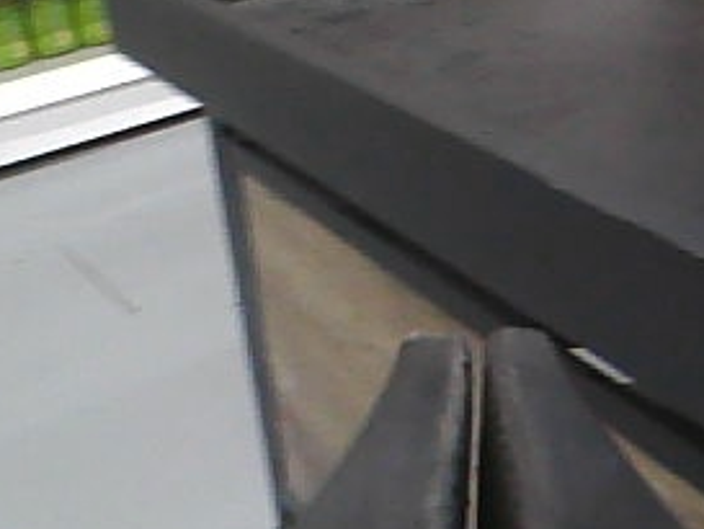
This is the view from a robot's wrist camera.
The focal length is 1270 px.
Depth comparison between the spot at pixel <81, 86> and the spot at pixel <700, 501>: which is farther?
The spot at pixel <81, 86>.
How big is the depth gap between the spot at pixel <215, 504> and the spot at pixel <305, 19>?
0.49 meters.
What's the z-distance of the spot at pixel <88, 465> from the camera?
1.88 meters.
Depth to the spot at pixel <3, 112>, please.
2.92 meters.
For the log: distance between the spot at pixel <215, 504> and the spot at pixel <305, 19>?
0.75 meters.
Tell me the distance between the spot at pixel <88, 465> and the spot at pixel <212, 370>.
0.25 meters.
